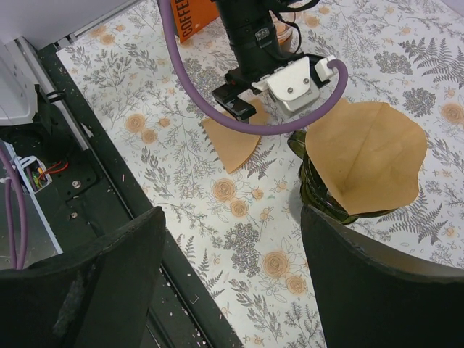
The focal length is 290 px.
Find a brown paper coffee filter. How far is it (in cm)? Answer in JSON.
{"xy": [366, 150], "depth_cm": 26.9}
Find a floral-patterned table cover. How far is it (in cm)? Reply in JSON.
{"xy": [234, 226], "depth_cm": 46.4}
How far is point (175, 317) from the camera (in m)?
0.43
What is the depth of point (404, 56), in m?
0.54
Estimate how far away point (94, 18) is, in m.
0.68
